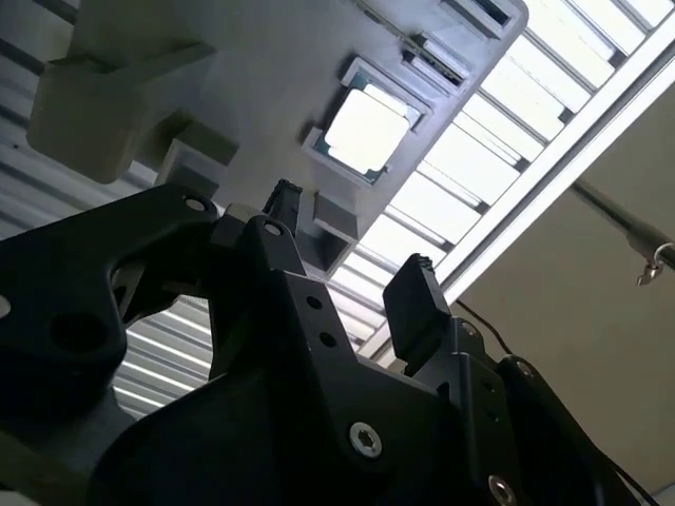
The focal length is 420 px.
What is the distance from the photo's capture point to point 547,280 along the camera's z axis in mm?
1330

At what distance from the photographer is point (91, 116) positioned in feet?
0.421

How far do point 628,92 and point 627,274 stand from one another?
51.12 inches

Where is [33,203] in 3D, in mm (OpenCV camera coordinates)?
(-221, -35, 301)

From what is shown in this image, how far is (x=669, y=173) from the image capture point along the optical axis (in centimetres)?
115.4

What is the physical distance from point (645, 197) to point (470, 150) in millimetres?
1212

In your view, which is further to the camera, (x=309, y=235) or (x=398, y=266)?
(x=398, y=266)

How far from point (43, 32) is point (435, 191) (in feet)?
0.868

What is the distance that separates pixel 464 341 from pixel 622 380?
1.868 metres

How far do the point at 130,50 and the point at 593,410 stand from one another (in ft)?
6.577

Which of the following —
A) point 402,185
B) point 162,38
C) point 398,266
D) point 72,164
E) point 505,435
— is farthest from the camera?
point 398,266

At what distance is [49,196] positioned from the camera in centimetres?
29.8

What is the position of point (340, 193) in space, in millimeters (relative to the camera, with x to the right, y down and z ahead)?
(3, -41, 292)

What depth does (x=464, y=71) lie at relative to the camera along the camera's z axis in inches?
9.07

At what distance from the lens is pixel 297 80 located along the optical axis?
0.254 metres

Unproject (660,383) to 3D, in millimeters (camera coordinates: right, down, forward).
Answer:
(1251, 506, 1593)

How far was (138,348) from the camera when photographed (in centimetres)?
37.8

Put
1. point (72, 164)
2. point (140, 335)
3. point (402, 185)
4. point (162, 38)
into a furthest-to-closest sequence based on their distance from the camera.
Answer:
1. point (140, 335)
2. point (402, 185)
3. point (162, 38)
4. point (72, 164)

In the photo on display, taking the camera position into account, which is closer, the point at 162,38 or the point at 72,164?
the point at 72,164

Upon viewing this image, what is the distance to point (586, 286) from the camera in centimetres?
134.3

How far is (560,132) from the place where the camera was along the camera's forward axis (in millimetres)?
278
